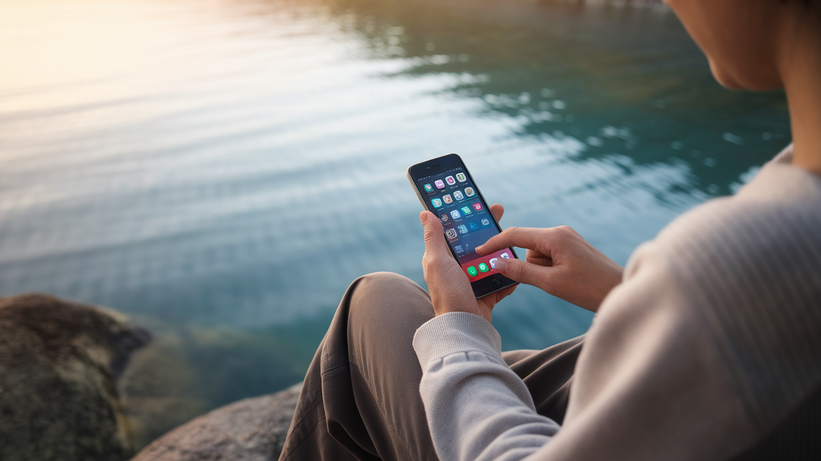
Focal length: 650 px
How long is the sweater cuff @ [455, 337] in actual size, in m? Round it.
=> 0.09m
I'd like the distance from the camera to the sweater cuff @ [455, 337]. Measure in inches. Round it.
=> 25in
